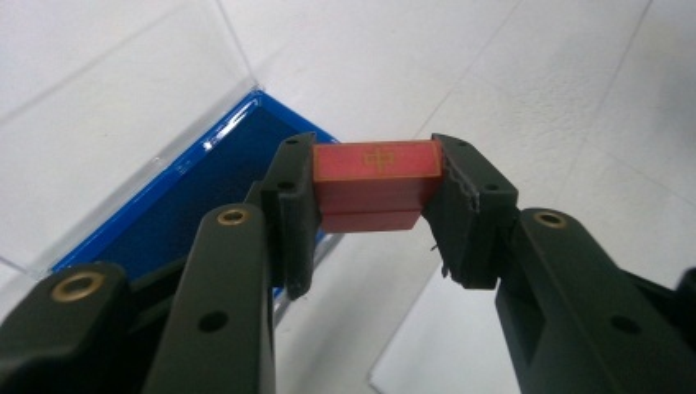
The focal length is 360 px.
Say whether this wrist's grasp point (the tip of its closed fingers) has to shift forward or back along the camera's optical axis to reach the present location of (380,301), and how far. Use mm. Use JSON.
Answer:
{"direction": "forward", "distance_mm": 66}

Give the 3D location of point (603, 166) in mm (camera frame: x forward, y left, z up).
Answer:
(229, -165, 20)

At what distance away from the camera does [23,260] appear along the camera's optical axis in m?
0.162

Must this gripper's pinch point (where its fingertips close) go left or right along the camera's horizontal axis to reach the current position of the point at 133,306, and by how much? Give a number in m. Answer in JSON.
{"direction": "left", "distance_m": 0.042}

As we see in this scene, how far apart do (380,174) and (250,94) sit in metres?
0.141

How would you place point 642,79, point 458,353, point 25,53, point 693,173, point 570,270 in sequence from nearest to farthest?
1. point 570,270
2. point 458,353
3. point 25,53
4. point 693,173
5. point 642,79

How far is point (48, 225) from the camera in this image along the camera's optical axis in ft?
0.558

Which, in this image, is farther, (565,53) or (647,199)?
(565,53)

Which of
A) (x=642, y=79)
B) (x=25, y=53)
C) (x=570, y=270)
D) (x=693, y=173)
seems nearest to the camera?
(x=570, y=270)

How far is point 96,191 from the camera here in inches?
7.09

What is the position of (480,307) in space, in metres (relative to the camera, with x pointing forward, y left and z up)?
(0.178, -0.066, -0.056)

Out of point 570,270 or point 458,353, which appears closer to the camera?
point 570,270

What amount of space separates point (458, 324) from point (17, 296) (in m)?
0.201

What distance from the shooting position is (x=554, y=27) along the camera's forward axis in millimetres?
287

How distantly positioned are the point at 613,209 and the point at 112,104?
0.304m

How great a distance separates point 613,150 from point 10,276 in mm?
345

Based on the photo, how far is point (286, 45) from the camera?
240 mm

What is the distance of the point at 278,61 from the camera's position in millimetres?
233

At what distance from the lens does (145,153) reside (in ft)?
0.632

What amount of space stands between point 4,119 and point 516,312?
0.258m

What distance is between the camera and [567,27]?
289 millimetres

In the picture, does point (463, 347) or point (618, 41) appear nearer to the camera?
point (463, 347)

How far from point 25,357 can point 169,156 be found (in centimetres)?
16.5

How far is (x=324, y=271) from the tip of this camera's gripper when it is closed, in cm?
8.2

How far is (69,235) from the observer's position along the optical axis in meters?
0.170

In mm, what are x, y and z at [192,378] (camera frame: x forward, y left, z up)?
(43, 19, -22)

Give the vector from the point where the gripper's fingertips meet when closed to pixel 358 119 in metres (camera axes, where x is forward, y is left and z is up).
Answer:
(0.113, -0.002, 0.044)
